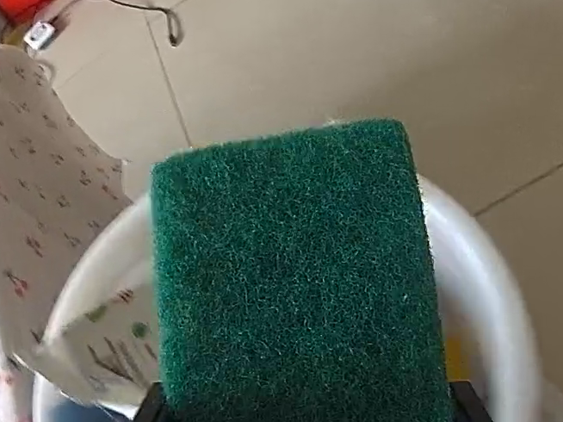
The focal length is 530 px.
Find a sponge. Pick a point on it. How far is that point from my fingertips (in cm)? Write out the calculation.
Where the fingertips would meet: pixel (317, 405), depth ≈ 12.9 cm
Sponge: pixel (297, 299), depth ≈ 10.2 cm
Ahead = object depth - fingertip depth = 10.2 - 12.9 = -2.7 cm
Right of the fingertips ≈ -0.4 cm
Down from the fingertips ≈ -2.9 cm
Straight-line distance = √(ahead² + right² + down²) = √((-2.7)² + (-0.4)² + (-2.9)²) = 4.0 cm
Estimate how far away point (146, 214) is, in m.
0.22
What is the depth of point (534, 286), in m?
0.45
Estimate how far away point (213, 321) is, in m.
0.10
